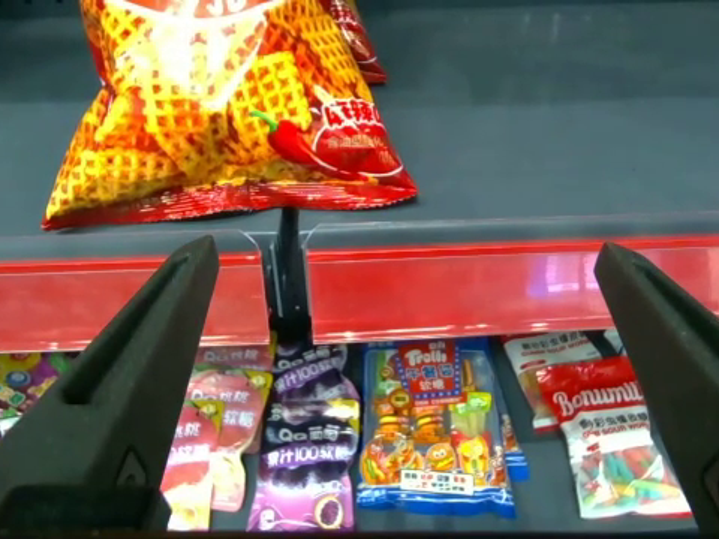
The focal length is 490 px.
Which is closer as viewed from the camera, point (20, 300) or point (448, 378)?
point (20, 300)

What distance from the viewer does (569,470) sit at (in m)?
0.56

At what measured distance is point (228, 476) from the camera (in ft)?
1.72

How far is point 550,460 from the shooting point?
566 mm

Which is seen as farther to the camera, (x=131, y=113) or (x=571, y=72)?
(x=571, y=72)

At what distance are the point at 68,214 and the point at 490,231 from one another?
0.18 meters

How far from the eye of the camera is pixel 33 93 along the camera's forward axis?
331mm

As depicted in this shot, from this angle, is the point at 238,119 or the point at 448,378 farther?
the point at 448,378

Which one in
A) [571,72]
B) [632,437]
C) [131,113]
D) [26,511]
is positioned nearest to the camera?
[26,511]

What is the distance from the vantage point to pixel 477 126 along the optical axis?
0.908 ft

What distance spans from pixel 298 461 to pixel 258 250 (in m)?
0.39

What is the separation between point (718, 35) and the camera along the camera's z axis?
37.1 cm

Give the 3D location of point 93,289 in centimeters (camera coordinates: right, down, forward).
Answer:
(-11.6, 0.9, 21.5)

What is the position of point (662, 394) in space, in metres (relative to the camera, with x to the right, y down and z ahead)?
(0.061, 0.025, 0.095)

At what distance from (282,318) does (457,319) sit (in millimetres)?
81

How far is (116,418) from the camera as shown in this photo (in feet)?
0.24

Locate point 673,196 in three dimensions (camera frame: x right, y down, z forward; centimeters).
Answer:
(14.7, -3.4, 22.3)

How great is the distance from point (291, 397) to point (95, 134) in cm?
43.9

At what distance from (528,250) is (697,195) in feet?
0.30

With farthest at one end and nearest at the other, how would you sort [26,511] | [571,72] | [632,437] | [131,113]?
[632,437], [571,72], [131,113], [26,511]

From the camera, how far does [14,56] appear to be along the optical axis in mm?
374

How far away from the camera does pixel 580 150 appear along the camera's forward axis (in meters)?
0.26

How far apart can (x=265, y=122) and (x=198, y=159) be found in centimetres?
3.5
